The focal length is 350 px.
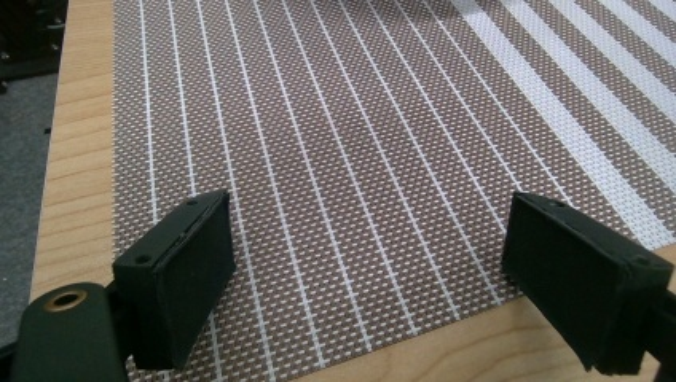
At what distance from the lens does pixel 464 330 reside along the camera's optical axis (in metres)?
0.094

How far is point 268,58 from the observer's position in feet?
0.473

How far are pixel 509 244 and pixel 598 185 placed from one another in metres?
0.054

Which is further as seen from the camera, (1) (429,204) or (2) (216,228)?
(1) (429,204)

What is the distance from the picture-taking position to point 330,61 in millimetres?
143

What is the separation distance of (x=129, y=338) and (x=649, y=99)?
0.186m

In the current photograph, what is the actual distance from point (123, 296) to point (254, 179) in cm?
6.1

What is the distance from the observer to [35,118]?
93.1cm

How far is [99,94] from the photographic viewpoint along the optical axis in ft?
0.440

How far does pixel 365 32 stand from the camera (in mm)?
152

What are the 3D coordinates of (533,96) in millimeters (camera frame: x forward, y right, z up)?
(135, 77, 37)

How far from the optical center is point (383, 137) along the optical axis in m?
0.125

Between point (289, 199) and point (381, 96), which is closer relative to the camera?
point (289, 199)

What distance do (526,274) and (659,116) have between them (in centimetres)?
10.3

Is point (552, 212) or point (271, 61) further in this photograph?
point (271, 61)

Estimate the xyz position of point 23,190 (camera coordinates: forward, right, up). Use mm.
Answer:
(824, -756, 3)

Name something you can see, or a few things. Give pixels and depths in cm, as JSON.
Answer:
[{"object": "striped placemat", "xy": [335, 159], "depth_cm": 12.0}]

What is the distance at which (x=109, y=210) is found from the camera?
0.362 feet
